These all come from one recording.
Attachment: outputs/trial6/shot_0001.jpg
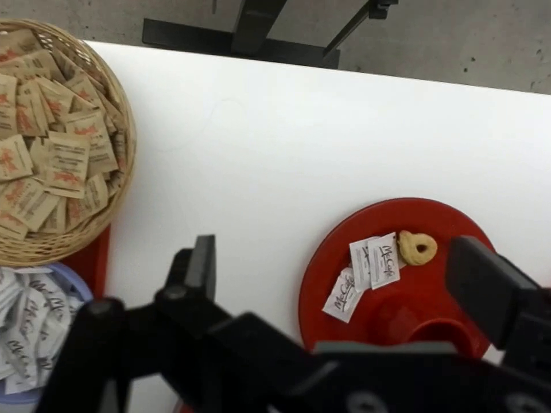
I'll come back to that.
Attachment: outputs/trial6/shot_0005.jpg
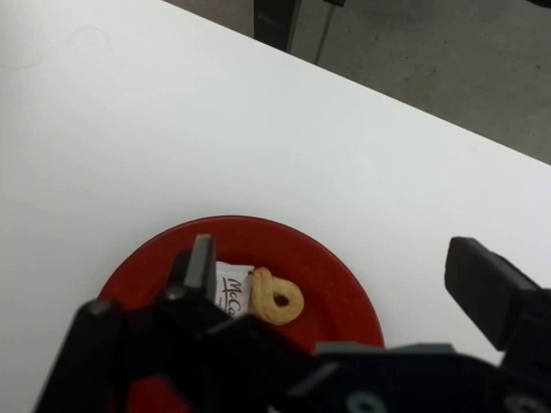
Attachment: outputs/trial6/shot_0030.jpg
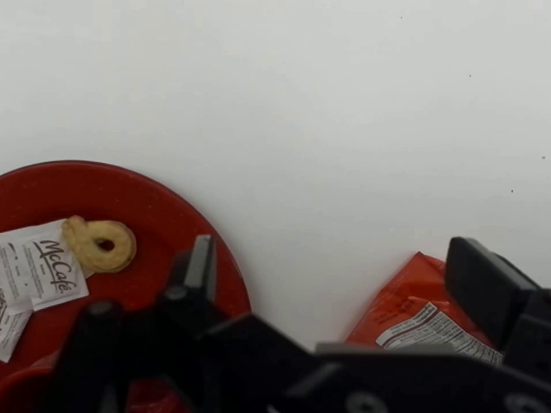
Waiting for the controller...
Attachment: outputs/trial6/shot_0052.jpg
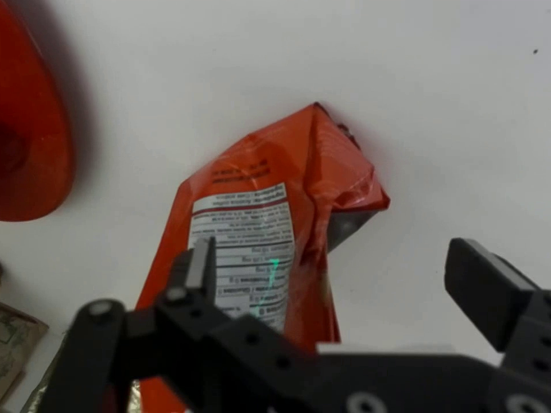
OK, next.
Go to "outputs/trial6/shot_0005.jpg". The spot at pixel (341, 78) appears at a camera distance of 392 mm.
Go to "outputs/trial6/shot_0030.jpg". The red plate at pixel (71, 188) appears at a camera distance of 306 mm.
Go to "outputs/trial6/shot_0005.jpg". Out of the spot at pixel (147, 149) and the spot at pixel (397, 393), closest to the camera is the spot at pixel (397, 393).
